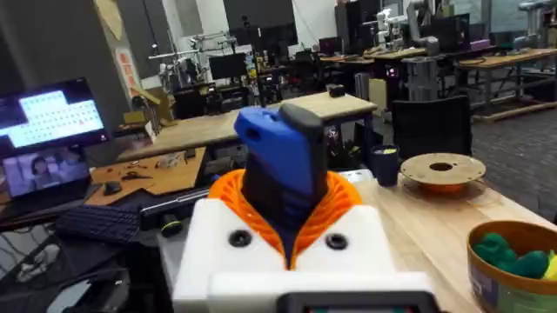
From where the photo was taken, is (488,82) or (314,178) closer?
(314,178)

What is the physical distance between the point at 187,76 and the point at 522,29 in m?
5.070

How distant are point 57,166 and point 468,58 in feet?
15.245

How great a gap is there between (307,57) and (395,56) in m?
2.003

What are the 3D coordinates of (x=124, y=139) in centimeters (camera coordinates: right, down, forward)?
(-115.8, -9.2, 232.5)

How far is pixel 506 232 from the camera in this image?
51.4 centimetres

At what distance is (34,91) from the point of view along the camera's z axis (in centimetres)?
166.9

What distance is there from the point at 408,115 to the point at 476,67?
8.291ft

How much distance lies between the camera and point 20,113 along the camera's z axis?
1665 millimetres

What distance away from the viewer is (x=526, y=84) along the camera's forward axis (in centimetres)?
411.1

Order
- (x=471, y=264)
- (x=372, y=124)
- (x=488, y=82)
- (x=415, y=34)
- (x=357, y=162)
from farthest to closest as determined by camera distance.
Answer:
(x=415, y=34) → (x=488, y=82) → (x=357, y=162) → (x=372, y=124) → (x=471, y=264)

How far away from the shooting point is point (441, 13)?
5.067 m

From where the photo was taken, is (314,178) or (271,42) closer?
(314,178)

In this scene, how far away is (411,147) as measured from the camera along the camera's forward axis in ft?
6.232

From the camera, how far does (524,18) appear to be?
15.948 feet

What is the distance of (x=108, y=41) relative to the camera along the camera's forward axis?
277.8cm

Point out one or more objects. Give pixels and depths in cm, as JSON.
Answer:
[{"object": "bucket", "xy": [513, 261], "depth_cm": 46.2}, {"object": "brown filament spool", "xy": [439, 169], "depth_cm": 85.7}, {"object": "blue screwdriver", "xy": [277, 165], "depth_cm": 16.5}]

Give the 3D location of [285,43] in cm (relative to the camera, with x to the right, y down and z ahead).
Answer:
(6.9, -214.0, 622.6)
